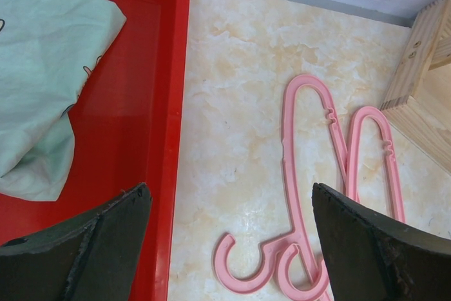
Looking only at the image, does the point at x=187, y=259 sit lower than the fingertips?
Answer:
Yes
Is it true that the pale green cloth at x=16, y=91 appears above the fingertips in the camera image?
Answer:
Yes
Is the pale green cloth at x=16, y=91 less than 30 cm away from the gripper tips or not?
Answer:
Yes
